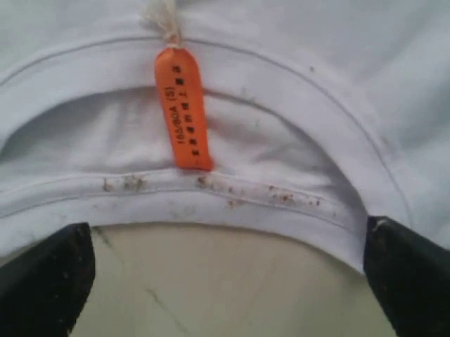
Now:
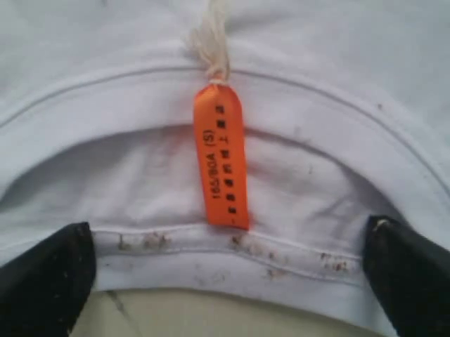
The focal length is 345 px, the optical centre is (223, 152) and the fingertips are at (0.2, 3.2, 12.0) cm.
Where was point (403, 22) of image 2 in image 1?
out of view
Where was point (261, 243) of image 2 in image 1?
[221, 180]
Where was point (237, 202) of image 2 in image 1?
[199, 146]
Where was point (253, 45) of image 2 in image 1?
[203, 17]
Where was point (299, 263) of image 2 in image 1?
[252, 194]
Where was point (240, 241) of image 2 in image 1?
[205, 181]
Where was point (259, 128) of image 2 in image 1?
[213, 89]
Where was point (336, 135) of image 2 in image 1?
[277, 94]
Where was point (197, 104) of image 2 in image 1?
[157, 64]
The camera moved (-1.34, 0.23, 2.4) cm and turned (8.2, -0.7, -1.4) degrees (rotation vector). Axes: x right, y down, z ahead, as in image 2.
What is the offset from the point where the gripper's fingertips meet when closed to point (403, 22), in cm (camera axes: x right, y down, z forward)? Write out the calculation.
Match in image 1: out of view, so can't triangulate
Depth ~ 10.6 cm
Right of the camera ~ 5.4 cm
Down from the camera ~ -3.9 cm
Offset = (right, down, depth) - fingertips = (5.4, -3.9, 10.6) - (0.2, 3.2, 12.0) = (5.2, -7.1, -1.4) cm
Would the fingertips close on that exact spot? no
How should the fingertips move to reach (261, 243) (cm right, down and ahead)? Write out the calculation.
Match in image 1: (221, 180)
Lens distortion: small
Without the rotation = (221, 180) rotated by (-8.2, 0.7, 1.4) degrees = (224, 231)
Parallax in x = 224 - 261 = -37 px
Pixels from centre = 224 - 223 = 1 px
Depth = (focal length * move right - pixels from centre * move ahead) / parallax = (345 * (-1.34) - 1 * 2.4) / (-37) = (-462.3 - 2.4) / (-37) = -464.7 / (-37) = 12.6 cm
Right of the camera = (x - centre x) * depth / focal length = (261 - 223) * 12.6 / 345 = 1.4 cm
Down from the camera = (y - centre y) * depth / focal length = (243 - 152) * 12.6 / 345 = 3.3 cm
Offset = (right, down, depth) - fingertips = (1.4, 3.3, 12.6) - (0.2, 3.2, 12.0) = (1.2, 0.1, 0.6) cm
Would the fingertips close on that exact spot? yes
